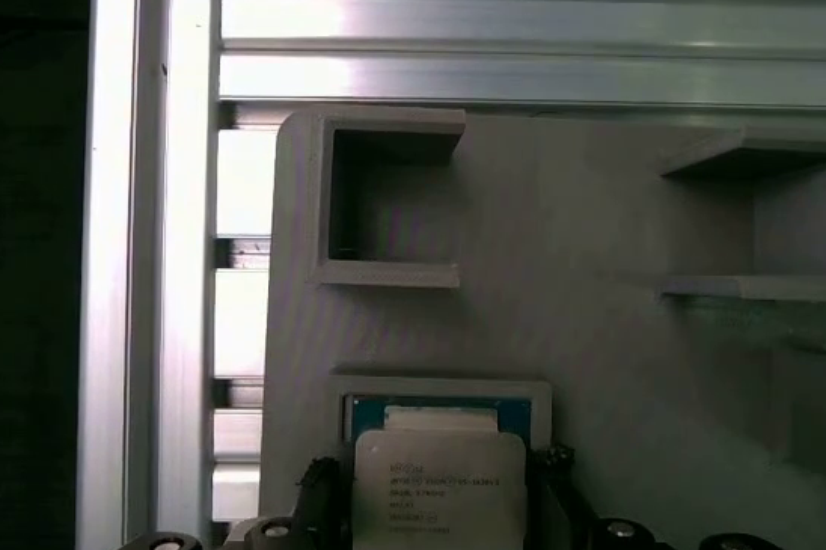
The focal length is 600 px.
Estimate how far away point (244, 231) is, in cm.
17.2
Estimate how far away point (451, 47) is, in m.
0.18
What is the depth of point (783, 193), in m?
0.15
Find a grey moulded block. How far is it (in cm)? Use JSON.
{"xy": [801, 193], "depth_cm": 14.7}
